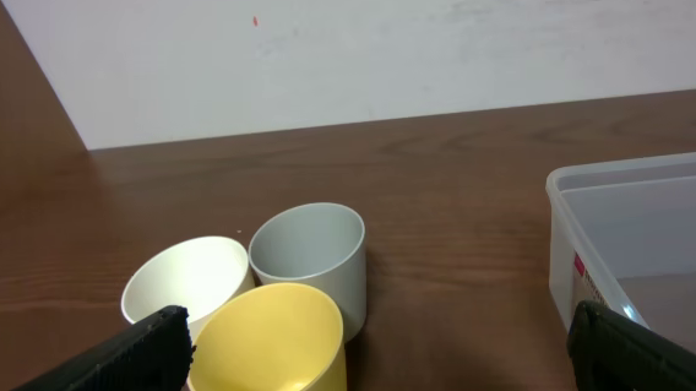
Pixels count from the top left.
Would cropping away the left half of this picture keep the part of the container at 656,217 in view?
yes
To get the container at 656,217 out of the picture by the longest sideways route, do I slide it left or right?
left
